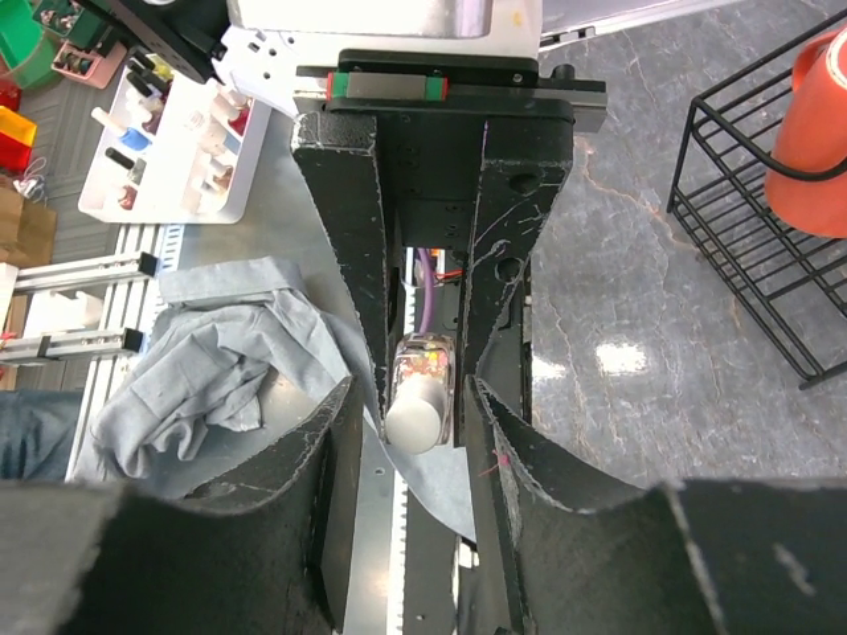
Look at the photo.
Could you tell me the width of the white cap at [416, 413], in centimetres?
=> around 1.7 cm
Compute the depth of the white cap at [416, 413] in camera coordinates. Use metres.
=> around 0.153 m
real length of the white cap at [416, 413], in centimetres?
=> around 2.4 cm
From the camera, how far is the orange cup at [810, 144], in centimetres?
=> around 27.6 cm
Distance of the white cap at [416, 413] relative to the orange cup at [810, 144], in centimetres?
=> around 27.3 cm
